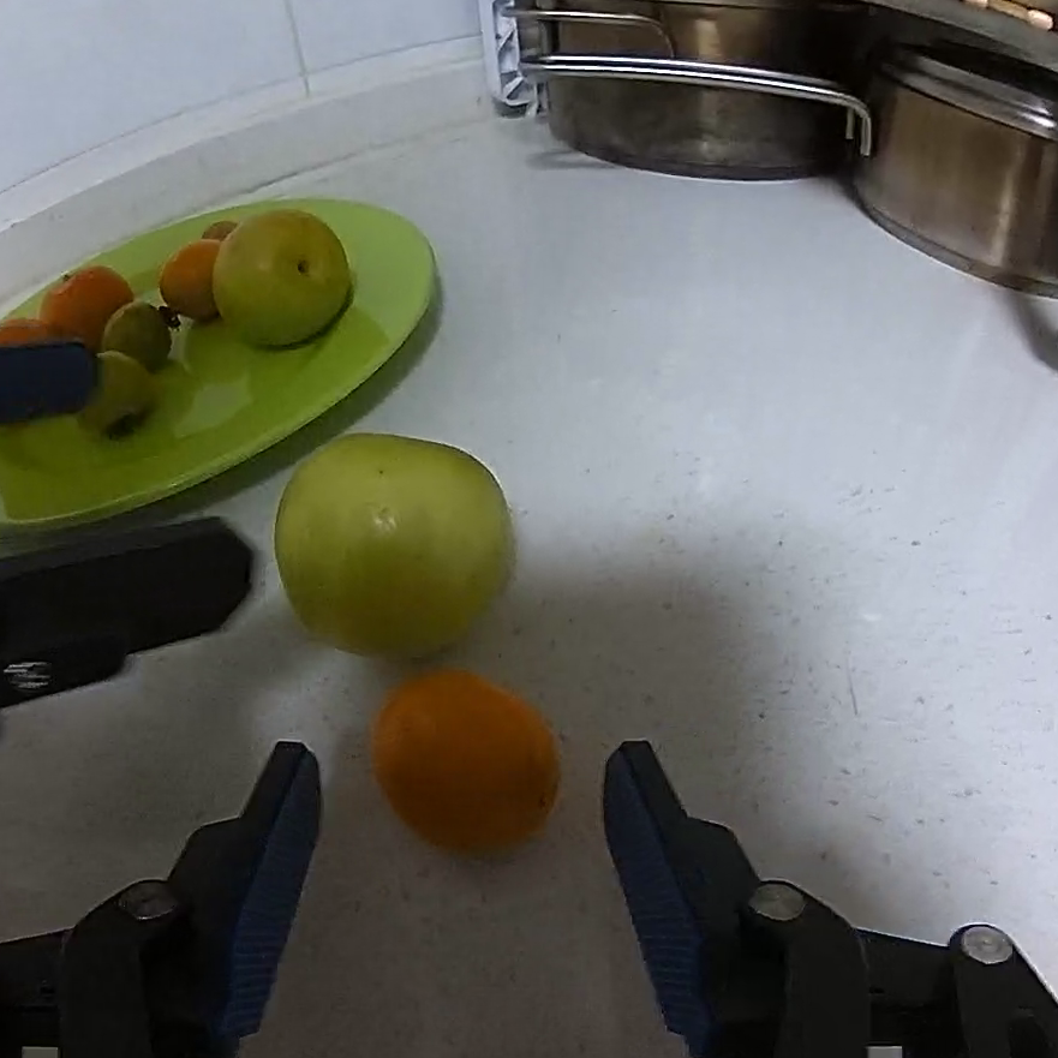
Which object would measure longer with a ruler, the green apple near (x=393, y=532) or the small orange near (x=460, y=754)?
Answer: green apple
To get to the lime-green plate near (x=226, y=402), which way along the depth axis does the small orange near (x=460, y=754) move, closer to the camera or farther from it?
Answer: farther
Which way, closer to the camera or farther from it, must the lime-green plate near (x=226, y=402) be carried to arrive at the green apple?
Answer: closer
In the image, is the small orange near (x=460, y=754) up or down from the lime-green plate near (x=226, y=402)?
Answer: down
Which way along the image's horizontal axis does the lime-green plate near (x=226, y=402) need to go to meet the small orange near (x=460, y=754)? Reply with left or right.
Answer: right
Horizontally in the image, is the lime-green plate near (x=226, y=402) on the left or the right of the green apple?
Answer: left
quick one: in the image, would the green apple go down or up to get to the small orange near (x=460, y=754)?
Answer: down
